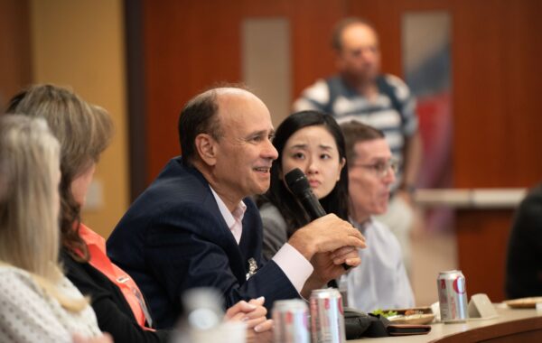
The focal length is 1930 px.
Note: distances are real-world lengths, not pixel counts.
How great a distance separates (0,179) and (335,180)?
2824 mm

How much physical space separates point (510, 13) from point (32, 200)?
860 centimetres

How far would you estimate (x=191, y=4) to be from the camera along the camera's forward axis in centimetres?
1162

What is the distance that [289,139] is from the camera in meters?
6.18

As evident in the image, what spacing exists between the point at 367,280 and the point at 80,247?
267 cm

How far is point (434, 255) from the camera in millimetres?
11802

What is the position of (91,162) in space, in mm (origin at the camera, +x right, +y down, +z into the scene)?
(-387, -20, 4159)

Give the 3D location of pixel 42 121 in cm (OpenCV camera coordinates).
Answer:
(-44, -10, 367)

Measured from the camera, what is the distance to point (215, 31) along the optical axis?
1163 centimetres

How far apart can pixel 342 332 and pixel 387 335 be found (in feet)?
2.23

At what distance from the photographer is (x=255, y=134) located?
5.17 meters

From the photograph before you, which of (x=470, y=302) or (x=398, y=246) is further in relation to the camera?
(x=398, y=246)

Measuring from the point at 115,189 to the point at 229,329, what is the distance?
7.98 metres

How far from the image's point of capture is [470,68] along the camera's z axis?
39.0 feet

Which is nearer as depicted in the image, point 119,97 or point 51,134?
point 51,134

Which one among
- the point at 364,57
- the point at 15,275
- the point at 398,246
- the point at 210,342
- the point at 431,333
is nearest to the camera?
the point at 210,342

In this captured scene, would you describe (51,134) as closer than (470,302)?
Yes

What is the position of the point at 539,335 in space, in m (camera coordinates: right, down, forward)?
(0.79, 0.48, 5.66)

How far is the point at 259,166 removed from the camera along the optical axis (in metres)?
5.17

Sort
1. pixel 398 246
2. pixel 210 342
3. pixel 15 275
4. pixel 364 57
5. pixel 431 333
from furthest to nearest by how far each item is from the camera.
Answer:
pixel 364 57 → pixel 398 246 → pixel 431 333 → pixel 15 275 → pixel 210 342

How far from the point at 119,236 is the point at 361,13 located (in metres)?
7.06

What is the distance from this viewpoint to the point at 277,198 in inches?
241

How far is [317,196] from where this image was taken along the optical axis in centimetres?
609
